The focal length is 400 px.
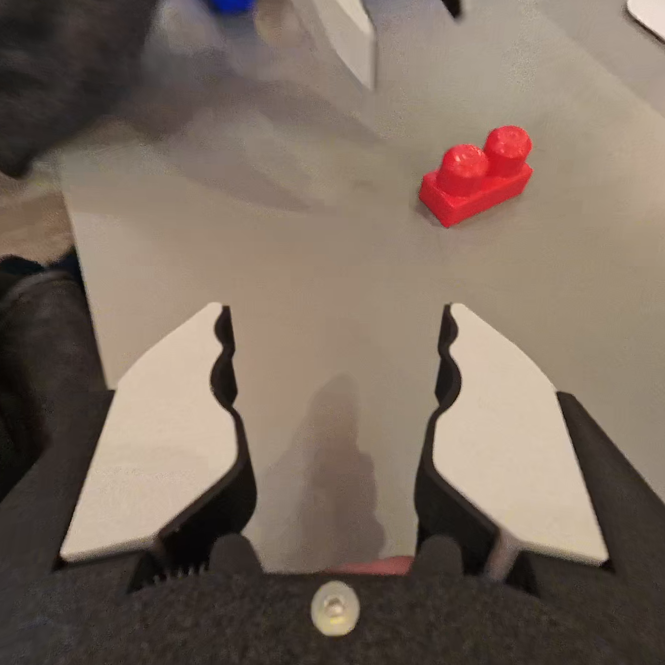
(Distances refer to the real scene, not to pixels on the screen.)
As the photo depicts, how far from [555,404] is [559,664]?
51 mm

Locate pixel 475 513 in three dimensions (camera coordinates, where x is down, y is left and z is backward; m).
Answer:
(0.030, -0.023, -0.064)

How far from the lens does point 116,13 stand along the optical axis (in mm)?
242

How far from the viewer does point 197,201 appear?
263 millimetres

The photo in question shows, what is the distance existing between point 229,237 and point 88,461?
0.646 ft

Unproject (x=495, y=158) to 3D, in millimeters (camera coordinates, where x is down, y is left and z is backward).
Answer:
(-103, -97, -233)

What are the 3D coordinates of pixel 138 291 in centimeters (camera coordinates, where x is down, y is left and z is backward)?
(-2.4, 11.3, -23.4)

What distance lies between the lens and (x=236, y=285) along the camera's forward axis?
236 millimetres

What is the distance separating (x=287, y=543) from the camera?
0.178 meters

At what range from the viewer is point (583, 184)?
10.46 inches

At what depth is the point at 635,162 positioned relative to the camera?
0.274m

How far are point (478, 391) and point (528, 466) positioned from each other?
0.020m

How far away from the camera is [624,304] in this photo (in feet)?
0.744

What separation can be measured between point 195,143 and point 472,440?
28.9 centimetres

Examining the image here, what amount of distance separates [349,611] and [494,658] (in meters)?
0.017

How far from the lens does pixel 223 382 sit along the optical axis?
0.321ft

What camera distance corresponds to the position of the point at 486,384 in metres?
0.090
